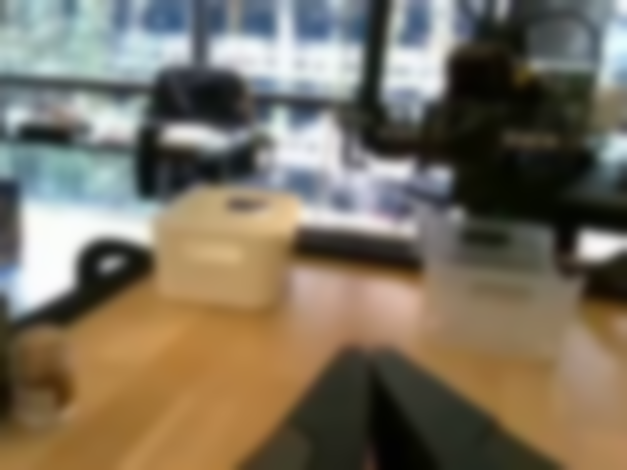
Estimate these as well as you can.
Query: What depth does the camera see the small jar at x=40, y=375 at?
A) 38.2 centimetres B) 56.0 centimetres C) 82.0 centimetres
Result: A)
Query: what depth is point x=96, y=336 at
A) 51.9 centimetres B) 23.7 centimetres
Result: A)
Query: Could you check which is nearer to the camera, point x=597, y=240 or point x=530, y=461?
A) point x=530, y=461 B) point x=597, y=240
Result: A)
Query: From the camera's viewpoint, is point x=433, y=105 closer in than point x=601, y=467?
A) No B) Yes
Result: A)
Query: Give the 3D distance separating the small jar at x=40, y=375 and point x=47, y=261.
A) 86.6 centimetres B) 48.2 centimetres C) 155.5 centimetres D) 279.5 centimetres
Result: D)
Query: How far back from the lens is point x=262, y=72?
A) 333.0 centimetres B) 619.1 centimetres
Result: A)
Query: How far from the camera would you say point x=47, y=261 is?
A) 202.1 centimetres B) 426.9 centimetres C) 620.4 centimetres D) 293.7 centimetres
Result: D)
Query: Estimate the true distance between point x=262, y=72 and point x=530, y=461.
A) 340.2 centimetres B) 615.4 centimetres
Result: A)
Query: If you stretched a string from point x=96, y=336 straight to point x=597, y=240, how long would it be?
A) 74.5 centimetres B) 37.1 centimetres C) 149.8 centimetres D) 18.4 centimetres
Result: A)
